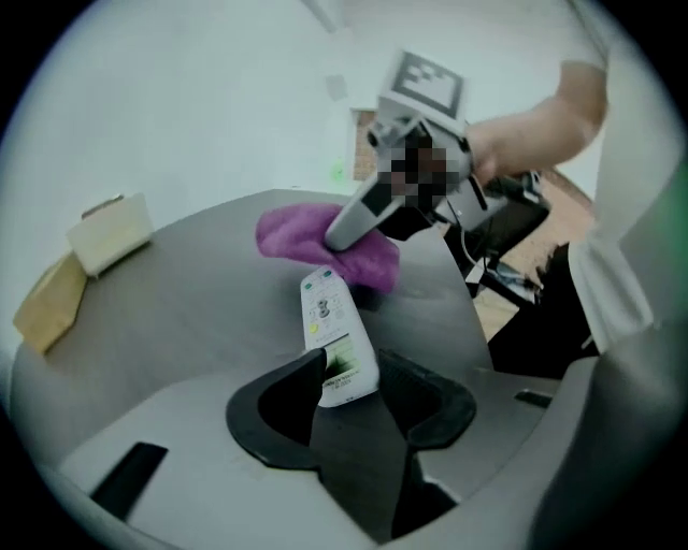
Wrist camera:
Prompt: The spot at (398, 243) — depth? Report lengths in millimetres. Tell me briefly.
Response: The depth is 326mm.

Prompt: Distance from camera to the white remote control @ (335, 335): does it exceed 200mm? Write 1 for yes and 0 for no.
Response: 0

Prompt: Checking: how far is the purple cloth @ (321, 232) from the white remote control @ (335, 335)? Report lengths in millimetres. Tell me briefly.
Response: Best guess: 91mm.

